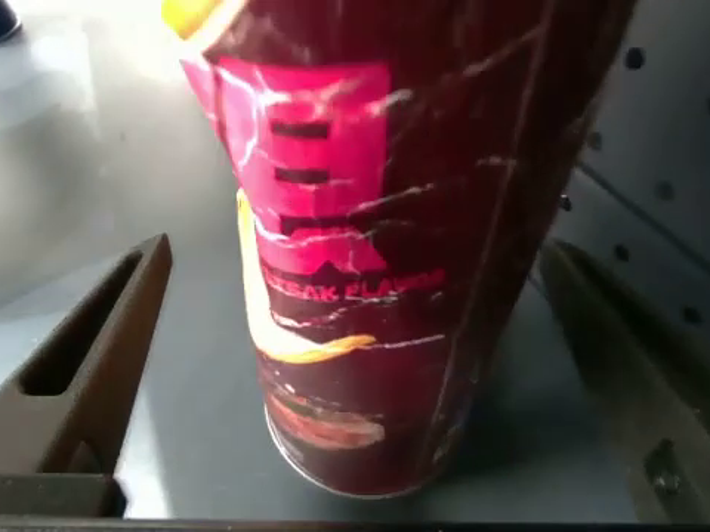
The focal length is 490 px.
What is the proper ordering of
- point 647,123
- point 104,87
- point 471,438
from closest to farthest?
point 647,123
point 471,438
point 104,87

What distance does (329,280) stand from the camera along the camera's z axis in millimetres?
70

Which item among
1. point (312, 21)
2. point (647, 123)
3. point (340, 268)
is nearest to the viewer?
point (312, 21)

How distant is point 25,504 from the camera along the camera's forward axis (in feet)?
0.18

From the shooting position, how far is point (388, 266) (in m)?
0.07

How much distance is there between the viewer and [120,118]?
26.1 centimetres

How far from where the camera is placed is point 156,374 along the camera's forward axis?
0.519 ft

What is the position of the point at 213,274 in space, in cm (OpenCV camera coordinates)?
(-5.4, 0.3, 18.4)

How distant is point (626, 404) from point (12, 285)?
0.20m

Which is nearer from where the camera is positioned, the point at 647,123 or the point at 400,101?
the point at 400,101

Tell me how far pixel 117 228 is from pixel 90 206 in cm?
2.3

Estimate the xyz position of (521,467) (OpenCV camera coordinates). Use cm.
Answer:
(4.8, 5.8, 14.3)

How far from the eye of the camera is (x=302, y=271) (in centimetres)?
7.0

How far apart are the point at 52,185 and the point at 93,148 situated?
0.103 feet

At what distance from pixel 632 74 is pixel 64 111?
282 millimetres

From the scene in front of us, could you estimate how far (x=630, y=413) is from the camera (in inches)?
3.54

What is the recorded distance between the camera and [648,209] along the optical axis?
126 millimetres

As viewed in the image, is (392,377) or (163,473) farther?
(163,473)

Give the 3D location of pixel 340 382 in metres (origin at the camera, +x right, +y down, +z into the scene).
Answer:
(-0.003, 0.021, 0.090)

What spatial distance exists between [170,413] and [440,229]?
0.396ft

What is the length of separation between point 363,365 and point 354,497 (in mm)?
67

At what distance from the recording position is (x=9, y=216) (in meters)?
0.21

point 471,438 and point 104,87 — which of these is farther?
point 104,87
